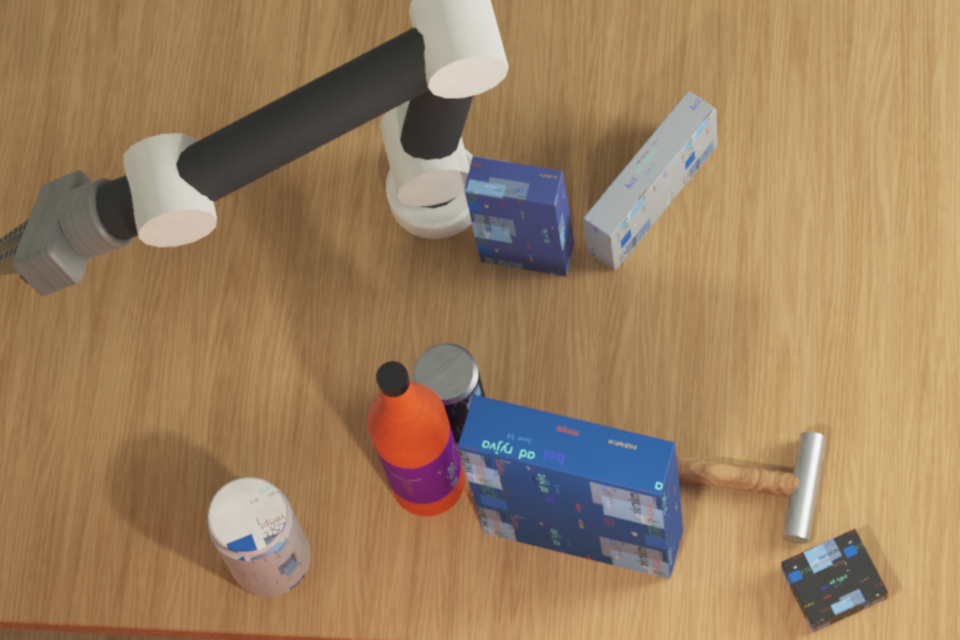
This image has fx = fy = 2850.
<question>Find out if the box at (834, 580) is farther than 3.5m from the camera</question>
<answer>No.</answer>
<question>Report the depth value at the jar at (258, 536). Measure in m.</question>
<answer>2.75m.</answer>
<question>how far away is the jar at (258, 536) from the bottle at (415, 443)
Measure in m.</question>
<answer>0.18m.</answer>
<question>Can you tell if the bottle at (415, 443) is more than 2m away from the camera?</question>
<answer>Yes.</answer>
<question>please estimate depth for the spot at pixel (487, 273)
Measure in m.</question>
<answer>2.99m.</answer>
